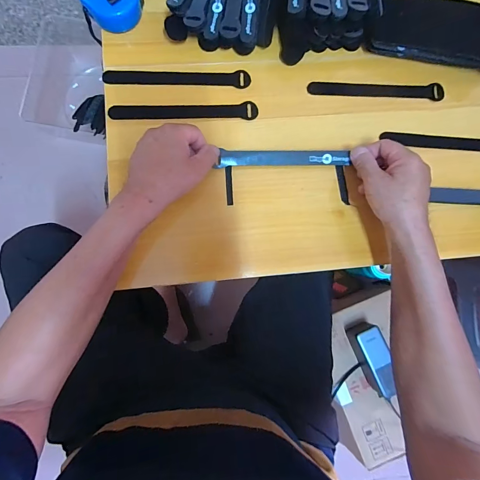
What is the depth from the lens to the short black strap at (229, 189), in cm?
41.5
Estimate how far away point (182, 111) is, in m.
0.418
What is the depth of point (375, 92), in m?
0.439
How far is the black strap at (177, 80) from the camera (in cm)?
43.0
